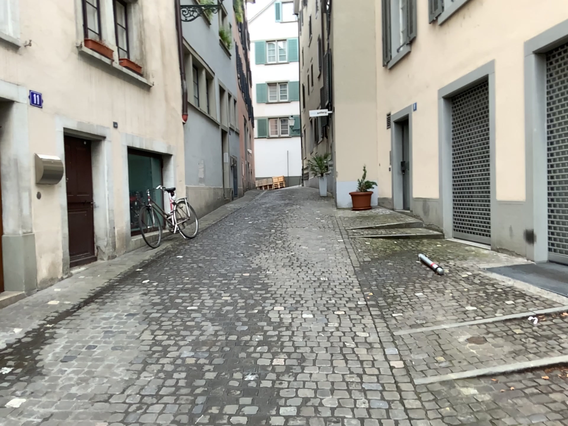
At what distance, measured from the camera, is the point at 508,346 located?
3.29m

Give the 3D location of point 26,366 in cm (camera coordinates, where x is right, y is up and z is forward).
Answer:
(-173, -104, 322)

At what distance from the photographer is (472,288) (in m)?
4.62

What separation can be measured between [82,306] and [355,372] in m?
2.83

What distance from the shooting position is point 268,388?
2902 mm

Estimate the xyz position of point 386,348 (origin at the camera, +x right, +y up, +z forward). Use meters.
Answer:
(0.78, -0.98, 3.43)

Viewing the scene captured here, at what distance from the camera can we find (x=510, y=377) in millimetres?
2900

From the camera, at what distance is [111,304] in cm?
462

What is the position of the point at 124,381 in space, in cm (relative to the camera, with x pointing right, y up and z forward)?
(-99, -107, 299)

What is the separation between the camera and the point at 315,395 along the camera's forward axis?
281 centimetres

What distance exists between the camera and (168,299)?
186 inches

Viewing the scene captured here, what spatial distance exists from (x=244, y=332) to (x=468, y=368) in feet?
5.52

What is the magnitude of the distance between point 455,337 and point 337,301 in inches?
50.1

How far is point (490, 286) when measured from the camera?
4.64m

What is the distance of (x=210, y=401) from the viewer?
276 cm
